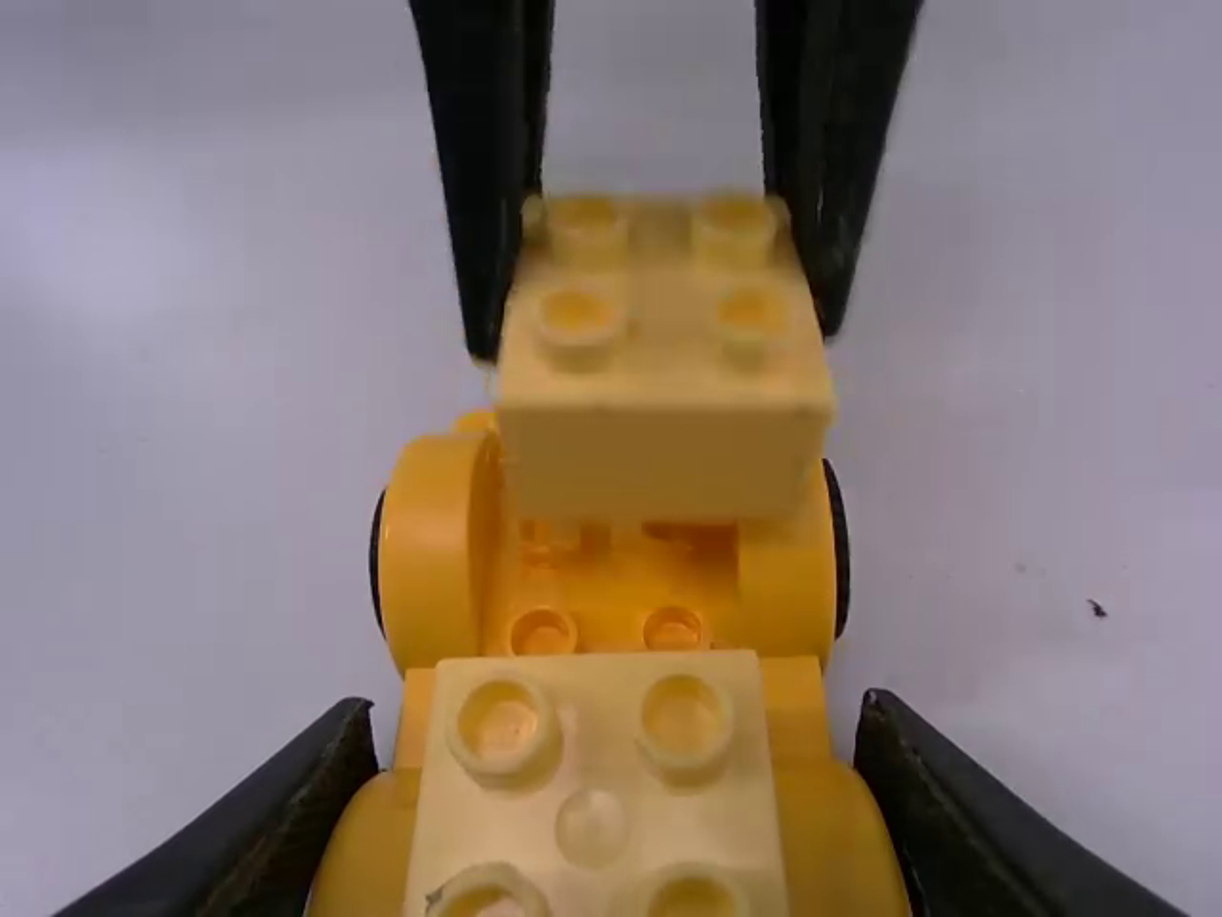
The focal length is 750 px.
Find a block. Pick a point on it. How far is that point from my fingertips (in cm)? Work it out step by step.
Where the fingertips would meet: at (618, 742), depth ≈ 9.5 cm
Block: at (596, 784), depth ≈ 6.6 cm
Ahead = object depth - fingertip depth = 6.6 - 9.5 = -2.9 cm
Right of the fingertips ≈ -0.2 cm
Down from the fingertips ≈ -0.7 cm
Distance = sqrt(ahead^2 + right^2 + down^2) = sqrt((-2.9)^2 + (-0.2)^2 + (-0.7)^2) = 3.0 cm
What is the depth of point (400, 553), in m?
0.087
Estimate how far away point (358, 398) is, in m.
0.146
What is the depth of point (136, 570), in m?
0.127
